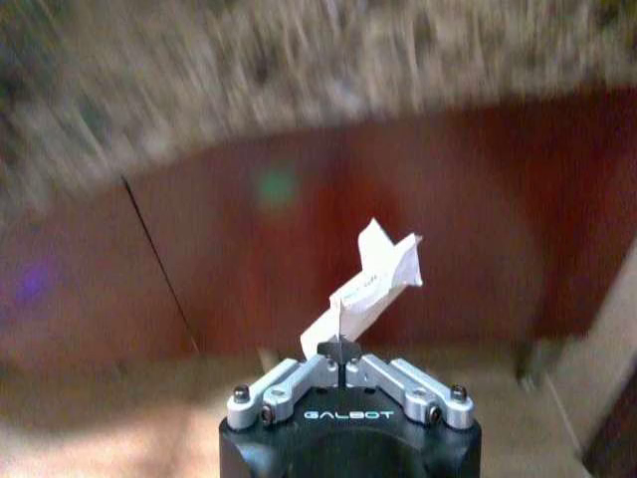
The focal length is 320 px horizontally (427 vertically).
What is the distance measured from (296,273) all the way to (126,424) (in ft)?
2.074

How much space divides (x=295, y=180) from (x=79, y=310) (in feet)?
1.623

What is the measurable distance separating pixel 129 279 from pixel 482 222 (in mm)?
605

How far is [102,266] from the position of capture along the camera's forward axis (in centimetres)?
57.7

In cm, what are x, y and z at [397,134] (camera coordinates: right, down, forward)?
(10.4, -11.1, 43.2)

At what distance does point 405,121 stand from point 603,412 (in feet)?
1.799

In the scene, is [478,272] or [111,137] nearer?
[111,137]

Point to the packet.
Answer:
[370,281]

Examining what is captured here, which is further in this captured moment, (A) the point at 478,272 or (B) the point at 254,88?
(A) the point at 478,272

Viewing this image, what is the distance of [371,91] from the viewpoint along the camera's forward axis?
0.360 meters

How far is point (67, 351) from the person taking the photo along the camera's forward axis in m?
0.699

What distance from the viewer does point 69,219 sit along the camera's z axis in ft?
1.741

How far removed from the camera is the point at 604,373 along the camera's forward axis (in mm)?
576

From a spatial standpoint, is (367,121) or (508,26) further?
(367,121)

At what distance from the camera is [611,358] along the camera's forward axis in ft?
1.829

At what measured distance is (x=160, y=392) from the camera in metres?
0.895

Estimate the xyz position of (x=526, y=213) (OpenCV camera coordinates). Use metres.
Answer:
(0.307, -0.036, 0.478)

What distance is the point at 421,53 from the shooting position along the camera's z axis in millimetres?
338
